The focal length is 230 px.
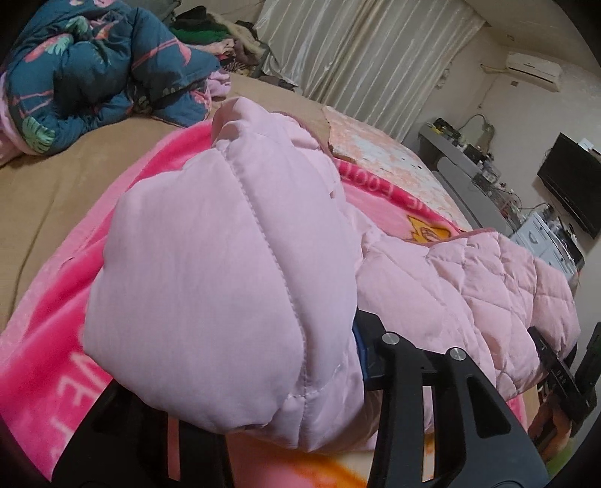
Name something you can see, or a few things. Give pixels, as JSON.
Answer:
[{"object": "tan bed", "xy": [56, 180]}, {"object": "pink jacket", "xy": [470, 285]}]

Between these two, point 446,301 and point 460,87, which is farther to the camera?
point 460,87

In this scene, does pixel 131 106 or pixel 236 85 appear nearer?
pixel 131 106

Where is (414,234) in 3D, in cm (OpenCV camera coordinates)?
(28.7, -1.3, 53.0)

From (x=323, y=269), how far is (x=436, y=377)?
5.9 cm

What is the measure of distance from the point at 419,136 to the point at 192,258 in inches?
122.13

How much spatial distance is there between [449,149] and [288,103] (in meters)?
1.795

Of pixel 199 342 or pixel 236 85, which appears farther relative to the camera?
pixel 236 85

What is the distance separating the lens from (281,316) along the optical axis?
0.173 ft

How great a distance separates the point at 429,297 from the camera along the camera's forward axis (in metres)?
0.137

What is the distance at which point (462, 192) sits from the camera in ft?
5.258

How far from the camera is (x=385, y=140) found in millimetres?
1272

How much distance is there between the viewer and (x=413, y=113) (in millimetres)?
2176

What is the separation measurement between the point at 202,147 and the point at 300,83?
7.363 feet

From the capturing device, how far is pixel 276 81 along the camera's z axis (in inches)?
73.65

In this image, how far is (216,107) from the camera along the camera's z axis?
2.179ft

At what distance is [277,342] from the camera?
51 millimetres

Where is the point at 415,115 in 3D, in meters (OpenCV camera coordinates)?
(1.351, -1.449, 2.187)
